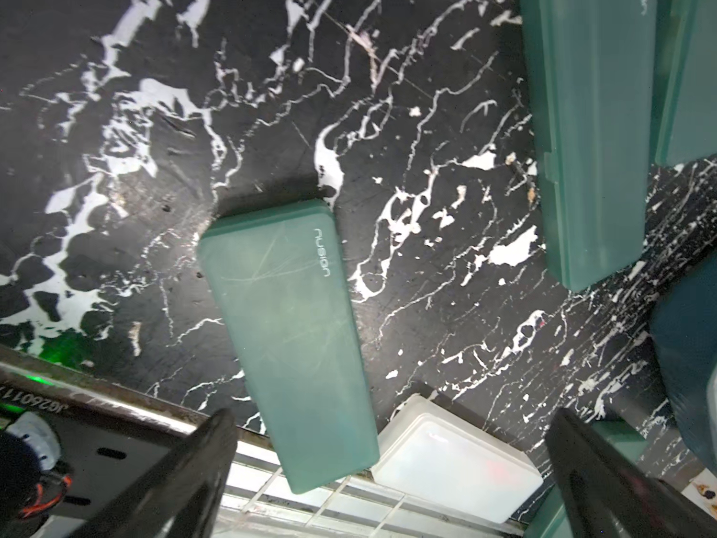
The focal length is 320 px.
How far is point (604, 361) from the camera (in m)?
0.337
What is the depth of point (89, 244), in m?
0.160
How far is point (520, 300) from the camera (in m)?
0.266
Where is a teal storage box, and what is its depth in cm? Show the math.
Position in the image: (269, 255)
Endpoints: (239, 361), (356, 333)
Size in pixels = sqrt((356 - 239)^2 + (361 - 333)^2) = 120 px
Actual size: about 6.6 cm
Distance from the camera = focal length * actual size / size in pixels = 320 * 6.6 / 120 = 17.6 cm
